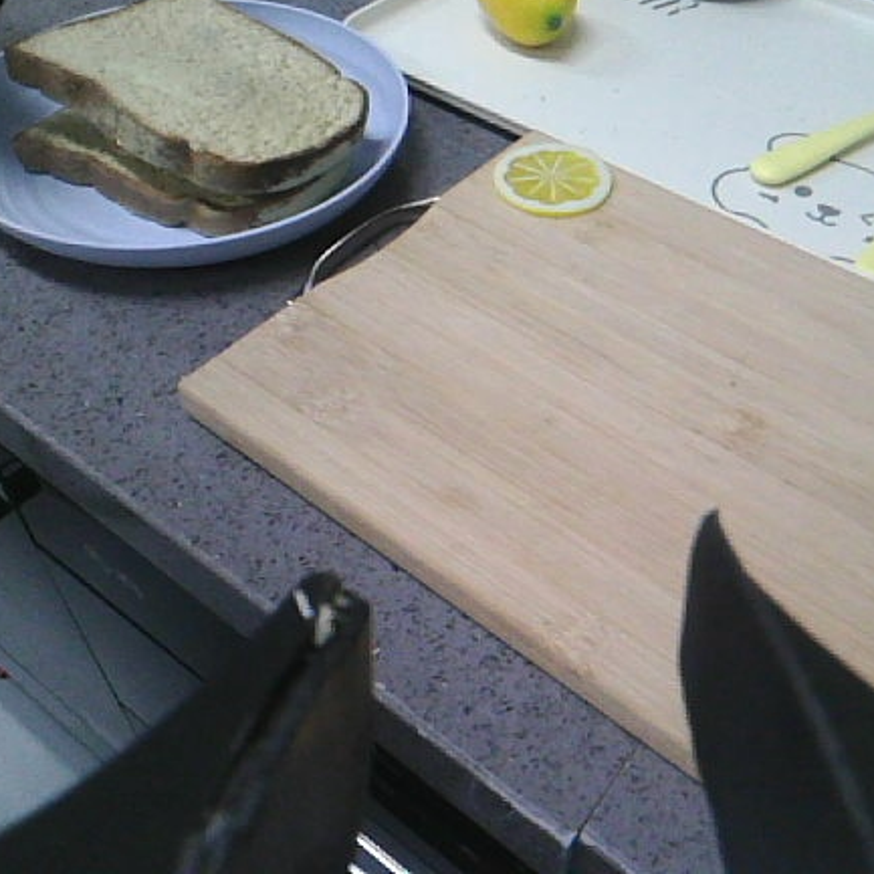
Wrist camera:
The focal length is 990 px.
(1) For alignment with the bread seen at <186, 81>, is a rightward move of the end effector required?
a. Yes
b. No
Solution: b.
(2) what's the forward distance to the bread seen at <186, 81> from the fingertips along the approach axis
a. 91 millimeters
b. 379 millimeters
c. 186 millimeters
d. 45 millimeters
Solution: b.
